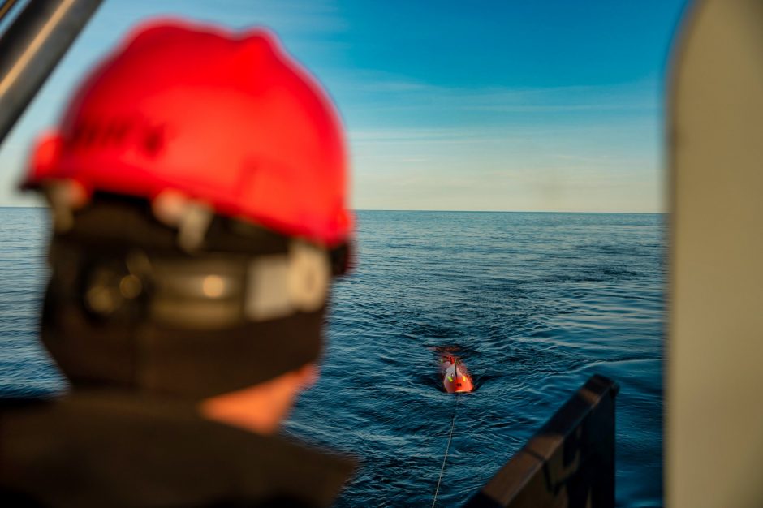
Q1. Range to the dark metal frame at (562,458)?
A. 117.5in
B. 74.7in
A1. B

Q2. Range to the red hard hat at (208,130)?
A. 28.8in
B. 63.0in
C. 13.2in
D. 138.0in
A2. A

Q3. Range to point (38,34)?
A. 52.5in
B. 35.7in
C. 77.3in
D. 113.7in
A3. B

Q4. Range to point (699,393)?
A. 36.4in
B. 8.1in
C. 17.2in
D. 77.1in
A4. A

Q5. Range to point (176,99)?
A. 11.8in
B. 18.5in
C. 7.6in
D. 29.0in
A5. D

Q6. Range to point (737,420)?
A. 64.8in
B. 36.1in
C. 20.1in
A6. B

